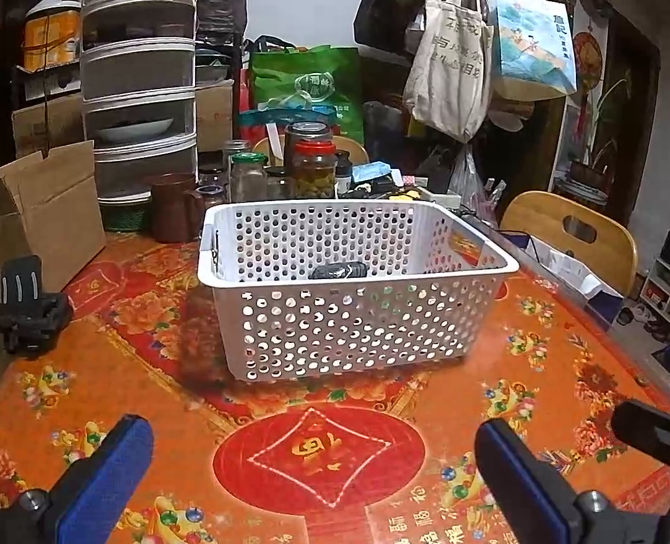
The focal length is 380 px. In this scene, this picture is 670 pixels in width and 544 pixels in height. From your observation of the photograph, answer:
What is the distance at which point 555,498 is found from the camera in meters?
0.065

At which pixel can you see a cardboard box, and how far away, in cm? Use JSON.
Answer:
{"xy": [39, 207], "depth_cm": 40.0}

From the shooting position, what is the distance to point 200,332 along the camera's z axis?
420 mm

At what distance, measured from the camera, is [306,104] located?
1155 millimetres

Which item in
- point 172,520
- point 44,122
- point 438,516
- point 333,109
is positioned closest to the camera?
point 172,520

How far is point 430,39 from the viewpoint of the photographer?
0.885 metres

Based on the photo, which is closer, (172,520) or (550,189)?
(172,520)

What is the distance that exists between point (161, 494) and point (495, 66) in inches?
43.79

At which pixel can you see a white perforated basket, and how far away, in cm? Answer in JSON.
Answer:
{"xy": [355, 312], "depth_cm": 31.9}

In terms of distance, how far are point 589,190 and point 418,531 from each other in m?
2.325

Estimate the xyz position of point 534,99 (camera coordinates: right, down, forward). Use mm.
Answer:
(583, -514, 920)

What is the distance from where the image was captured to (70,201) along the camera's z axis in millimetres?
478

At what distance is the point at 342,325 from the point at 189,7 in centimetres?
68.9

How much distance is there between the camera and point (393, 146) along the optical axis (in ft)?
4.451

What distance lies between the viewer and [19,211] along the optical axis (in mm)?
357

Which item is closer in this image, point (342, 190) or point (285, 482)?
point (285, 482)

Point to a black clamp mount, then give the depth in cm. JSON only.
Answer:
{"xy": [30, 312], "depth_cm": 34.0}

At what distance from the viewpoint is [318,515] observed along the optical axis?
0.240 m

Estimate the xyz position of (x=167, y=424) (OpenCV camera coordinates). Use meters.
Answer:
(-0.150, 0.135, 0.299)

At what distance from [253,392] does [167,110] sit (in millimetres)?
583

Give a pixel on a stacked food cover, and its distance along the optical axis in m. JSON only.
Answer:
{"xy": [139, 83], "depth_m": 0.565}
